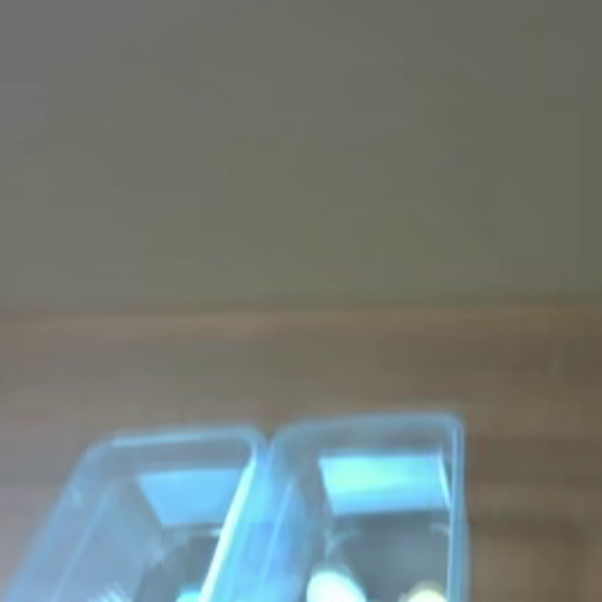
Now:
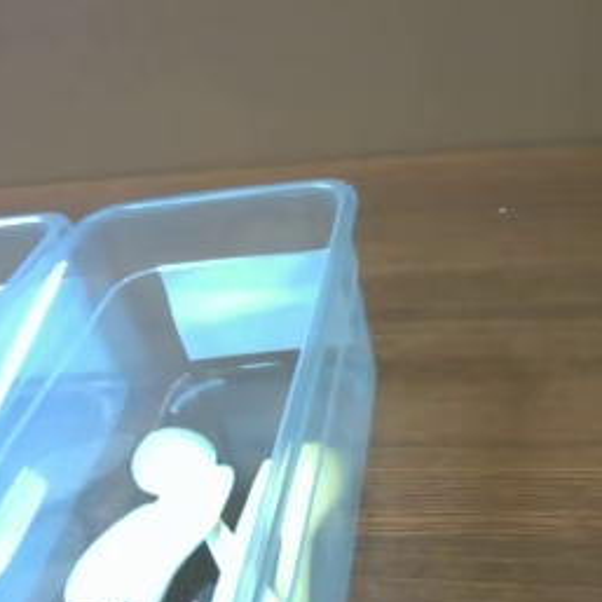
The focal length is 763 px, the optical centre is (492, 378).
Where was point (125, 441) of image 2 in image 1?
[297, 580]
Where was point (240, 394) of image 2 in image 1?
[368, 542]
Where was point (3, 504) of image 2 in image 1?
out of view
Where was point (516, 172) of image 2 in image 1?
[562, 328]
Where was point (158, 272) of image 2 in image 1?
[318, 463]
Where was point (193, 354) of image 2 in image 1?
[335, 511]
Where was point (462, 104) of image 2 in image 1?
[520, 269]
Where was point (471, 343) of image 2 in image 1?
[534, 504]
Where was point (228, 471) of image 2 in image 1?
out of view
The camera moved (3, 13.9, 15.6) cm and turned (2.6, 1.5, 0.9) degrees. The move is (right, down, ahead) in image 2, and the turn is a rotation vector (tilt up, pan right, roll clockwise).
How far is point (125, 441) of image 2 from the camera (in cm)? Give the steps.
Same point in image 1: (297, 580)
Lens distortion: small
Without the rotation = (297, 580) rotated by (-2.6, -1.5, -0.9) degrees = (276, 622)
Parallax in y = 622 - 441 = 181 px
Pixels from centre = 622 - 378 = 244 px
Depth = (focal length × move down - pixels from centre × move ahead) / parallax = (763 × 13.9 - 244 × 15.6) / 181 = (10605.7 - 3806.4) / 181 = 6799.3 / 181 = 37.6 cm
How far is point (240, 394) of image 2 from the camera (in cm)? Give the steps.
Same point in image 1: (368, 542)
Lens distortion: small
Without the rotation = (368, 542) rotated by (-2.6, -1.5, -0.9) degrees = (349, 582)
Parallax in y = 582 - 394 = 188 px
Pixels from centre = 582 - 378 = 204 px
Depth = (focal length × move down - pixels from centre × move ahead) / parallax = (763 × 13.9 - 204 × 15.6) / 188 = (10605.7 - 3182.4) / 188 = 7423.3 / 188 = 39.5 cm
